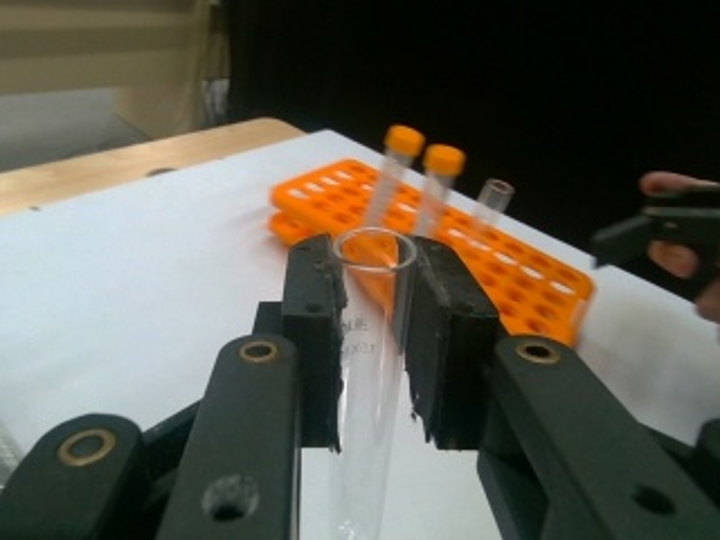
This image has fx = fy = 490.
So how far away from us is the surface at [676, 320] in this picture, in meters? 0.467 meters
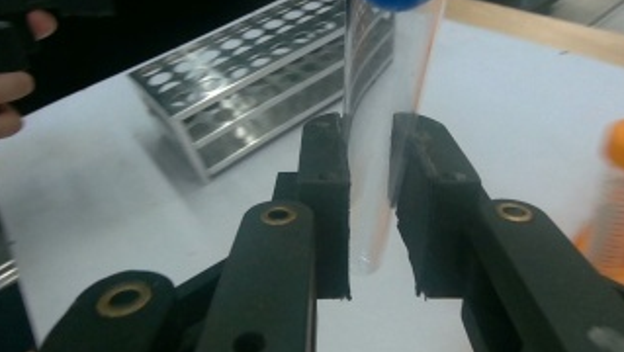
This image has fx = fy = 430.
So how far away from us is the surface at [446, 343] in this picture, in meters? 0.234 meters
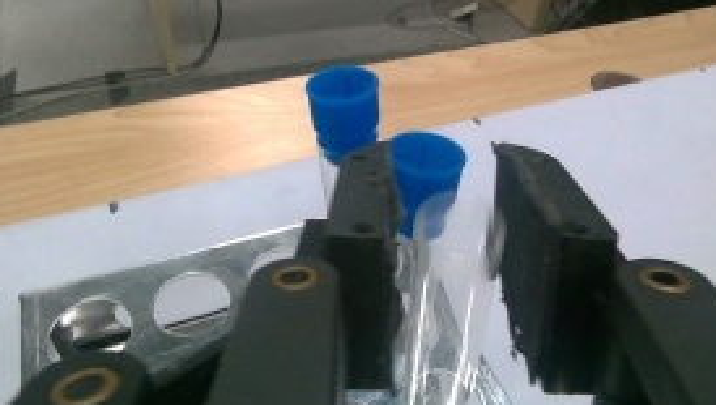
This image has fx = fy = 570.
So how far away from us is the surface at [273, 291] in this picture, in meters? 0.073 meters
